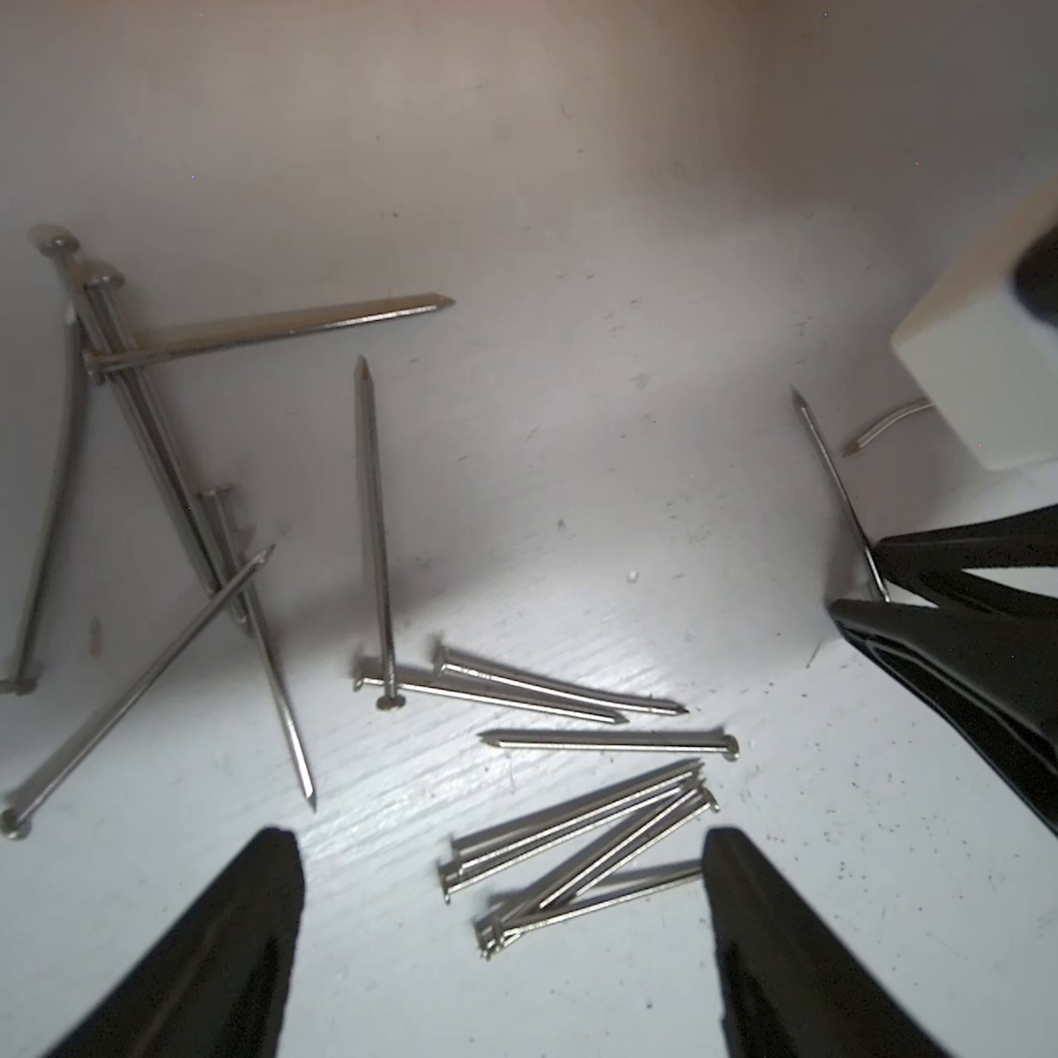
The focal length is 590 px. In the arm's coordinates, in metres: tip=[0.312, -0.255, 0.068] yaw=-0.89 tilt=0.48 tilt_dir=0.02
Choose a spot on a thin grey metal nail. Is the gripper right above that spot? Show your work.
Thin grey metal nail: at (455, 663)
Spot straight below the gripper: (442, 716)
Offset right in the image ≈ 0.003 m
Offset up in the image ≈ 0.013 m
Image right, in the arm's axes = (cos(yaw), sin(yaw)) = (cos(-0.89), sin(-0.89)) = (0.629, -0.777)
Image up, in the arm's axes = (-sin(yaw), cos(yaw)) = (0.777, 0.629)
Move = offset right · image right + offset up · image up = 0.003 · (0.629, -0.777) + 0.013 · (0.777, 0.629) = (0.012, 0.006) m
Goal = tip + move = (0.312, -0.255) + (0.012, 0.006) = (0.324, -0.249) m
Distance to move = √(0.012² + 0.006²) = 0.013 m
Lined up (within 0.02 m)? 0.013 < 0.02, so yes
